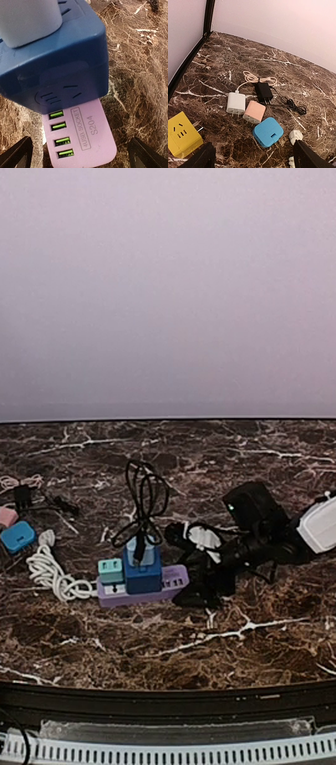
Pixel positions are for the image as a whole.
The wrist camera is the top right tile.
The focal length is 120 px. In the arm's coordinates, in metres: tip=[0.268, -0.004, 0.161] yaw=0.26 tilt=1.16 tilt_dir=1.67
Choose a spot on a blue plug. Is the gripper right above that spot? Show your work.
Blue plug: at (267, 132)
Going straight down, the gripper lands at: (228, 160)
Error right in the image ≈ 0.082 m
Error up in the image ≈ 0.067 m
Image right, in the arm's axes = (cos(yaw), sin(yaw)) = (cos(0.26), sin(0.26)) = (0.966, 0.257)
Image up, in the arm's axes = (-sin(yaw), cos(yaw)) = (-0.257, 0.966)
Move = error right · image right + error up · image up = 0.082 · (0.966, 0.257) + 0.067 · (-0.257, 0.966) = (0.062, 0.086) m
Goal = tip + move = (0.268, -0.004) + (0.062, 0.086) = (0.330, 0.082) m
Distance to move = √(0.062² + 0.086²) = 0.106 m
Lined up (within 0.02 m)? 0.106 ≥ 0.02, so no
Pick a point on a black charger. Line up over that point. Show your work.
Black charger: at (263, 91)
Going straight down, the gripper lands at: (228, 160)
Error right in the image ≈ 0.072 m
Error up in the image ≈ 0.174 m
Image right, in the arm's axes = (cos(yaw), sin(yaw)) = (cos(0.26), sin(0.26)) = (0.966, 0.257)
Image up, in the arm's axes = (-sin(yaw), cos(yaw)) = (-0.257, 0.966)
Move = error right · image right + error up · image up = 0.072 · (0.966, 0.257) + 0.174 · (-0.257, 0.966) = (0.025, 0.187) m
Goal = tip + move = (0.268, -0.004) + (0.025, 0.187) = (0.293, 0.183) m
Distance to move = √(0.025² + 0.187²) = 0.189 m
Lined up before the move (within 0.02 m)? 0.189 ≥ 0.02, so no
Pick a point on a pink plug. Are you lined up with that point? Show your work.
Pink plug: at (254, 112)
Going straight down, the gripper lands at: (228, 160)
Error right in the image ≈ 0.047 m
Error up in the image ≈ 0.108 m
Image right, in the arm's axes = (cos(yaw), sin(yaw)) = (cos(0.26), sin(0.26)) = (0.966, 0.257)
Image up, in the arm's axes = (-sin(yaw), cos(yaw)) = (-0.257, 0.966)
Move = error right · image right + error up · image up = 0.047 · (0.966, 0.257) + 0.108 · (-0.257, 0.966) = (0.018, 0.116) m
Goal = tip + move = (0.268, -0.004) + (0.018, 0.116) = (0.286, 0.112) m
Distance to move = √(0.018² + 0.116²) = 0.117 m
Lined up (within 0.02 m)? 0.117 ≥ 0.02, so no
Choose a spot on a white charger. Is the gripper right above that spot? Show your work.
White charger: at (235, 103)
Going straight down, the gripper lands at: (228, 160)
Error right in the image ≈ 0.003 m
Error up in the image ≈ 0.124 m
Image right, in the arm's axes = (cos(yaw), sin(yaw)) = (cos(0.26), sin(0.26)) = (0.966, 0.257)
Image up, in the arm's axes = (-sin(yaw), cos(yaw)) = (-0.257, 0.966)
Move = error right · image right + error up · image up = 0.003 · (0.966, 0.257) + 0.124 · (-0.257, 0.966) = (-0.029, 0.121) m
Goal = tip + move = (0.268, -0.004) + (-0.029, 0.121) = (0.239, 0.117) m
Distance to move = √((-0.029)² + 0.121²) = 0.124 m
Lined up (within 0.02 m)? 0.124 ≥ 0.02, so no
